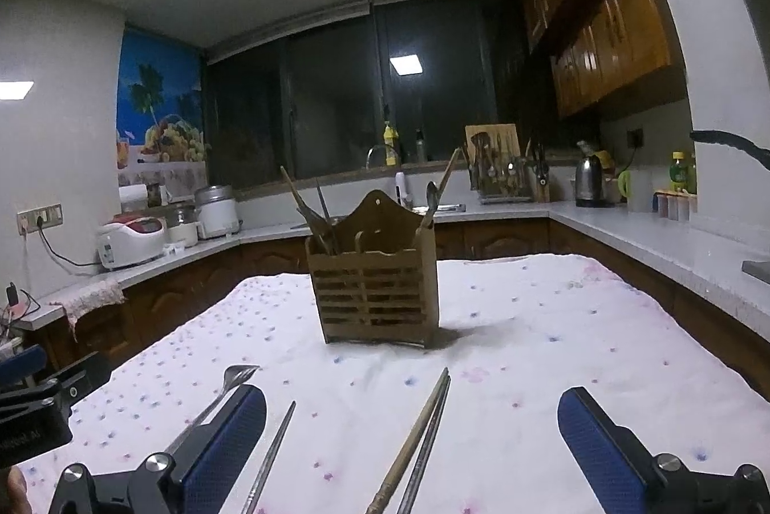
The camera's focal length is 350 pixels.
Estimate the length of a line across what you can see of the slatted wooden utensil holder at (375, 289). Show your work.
True size ≈ 18.7 cm
Edges: (368, 194), (375, 341)
Apparent size = sqrt((375 - 368)^2 + (341 - 194)^2) = 147 px
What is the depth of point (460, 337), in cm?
41.4
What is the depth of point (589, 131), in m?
1.747
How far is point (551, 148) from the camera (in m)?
1.815
